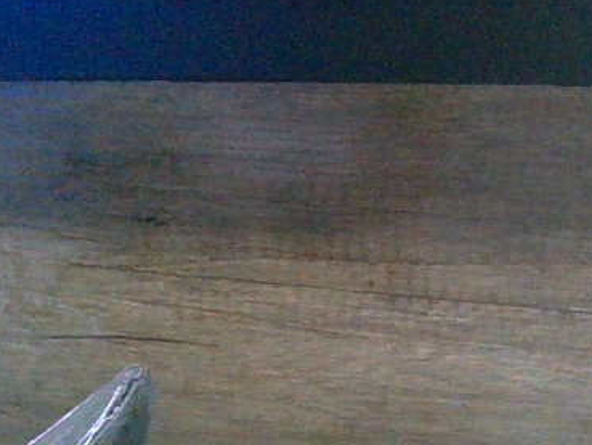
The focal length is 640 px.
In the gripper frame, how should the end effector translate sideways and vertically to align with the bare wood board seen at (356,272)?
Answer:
left by 8 mm, down by 47 mm
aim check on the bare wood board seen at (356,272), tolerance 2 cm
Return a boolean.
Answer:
false
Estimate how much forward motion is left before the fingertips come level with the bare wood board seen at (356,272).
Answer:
110 mm
